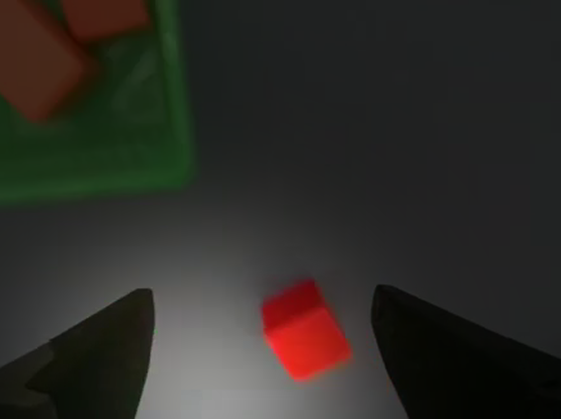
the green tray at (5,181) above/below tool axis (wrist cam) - up by 2.4 centimeters
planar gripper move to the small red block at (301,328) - right by 2.4 centimeters; down by 4.9 centimeters
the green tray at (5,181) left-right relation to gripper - left
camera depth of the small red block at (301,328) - 18.8 centimeters
